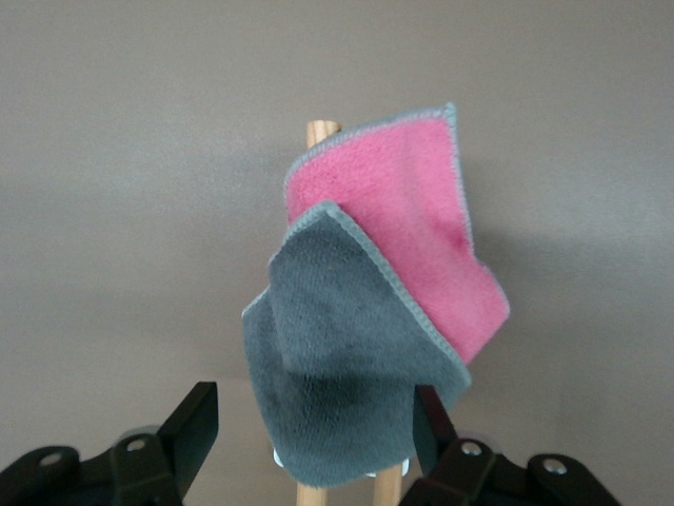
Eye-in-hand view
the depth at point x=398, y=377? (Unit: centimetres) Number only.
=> 18.2
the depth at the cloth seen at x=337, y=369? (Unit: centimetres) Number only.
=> 17.7
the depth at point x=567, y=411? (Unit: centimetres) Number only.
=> 31.6
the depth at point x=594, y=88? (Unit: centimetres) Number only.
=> 29.1
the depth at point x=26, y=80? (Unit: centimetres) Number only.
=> 30.4
